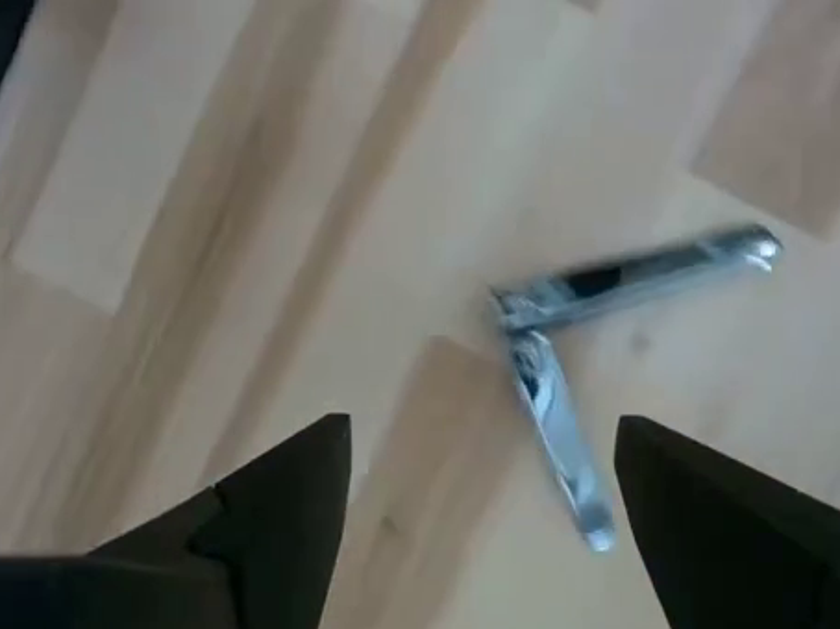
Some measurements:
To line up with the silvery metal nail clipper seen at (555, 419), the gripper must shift right.
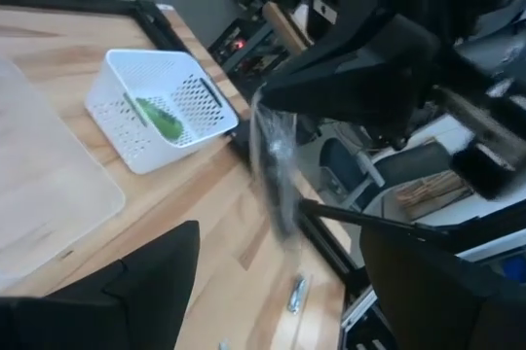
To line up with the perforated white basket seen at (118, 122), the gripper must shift left.
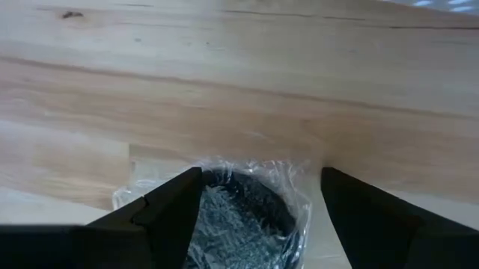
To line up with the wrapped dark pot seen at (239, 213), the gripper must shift left.
